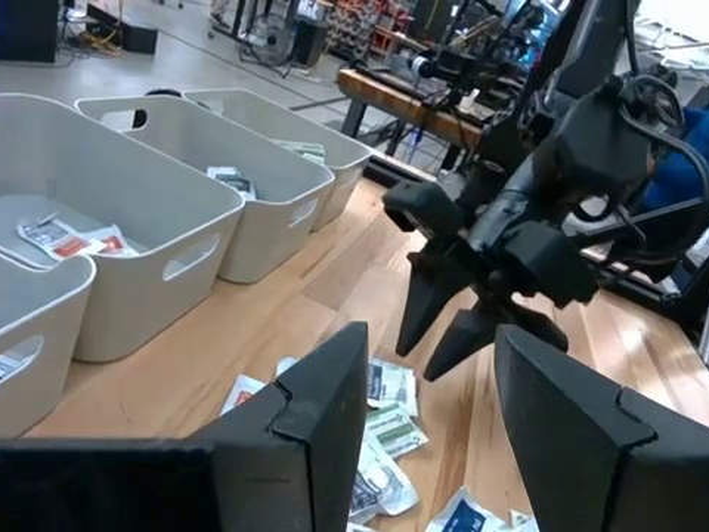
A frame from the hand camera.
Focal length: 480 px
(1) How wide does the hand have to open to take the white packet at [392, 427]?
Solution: about 0.036 meters
